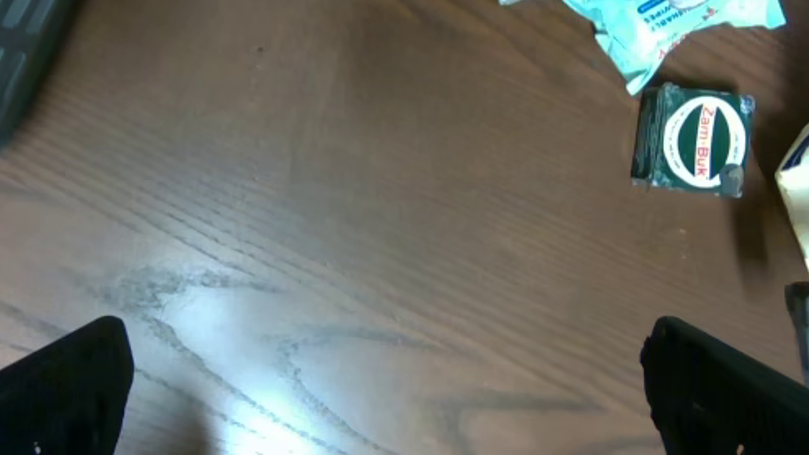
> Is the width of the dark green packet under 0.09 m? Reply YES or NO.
YES
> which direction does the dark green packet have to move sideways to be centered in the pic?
left
